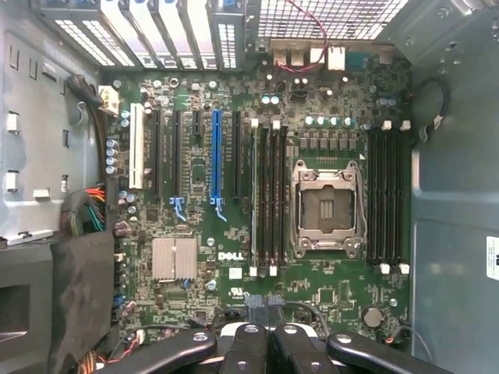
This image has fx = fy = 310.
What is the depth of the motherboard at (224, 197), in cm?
32.6
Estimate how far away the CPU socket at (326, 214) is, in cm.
32.9
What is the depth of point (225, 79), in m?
0.329
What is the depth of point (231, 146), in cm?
32.5
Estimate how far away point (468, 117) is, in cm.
25.3
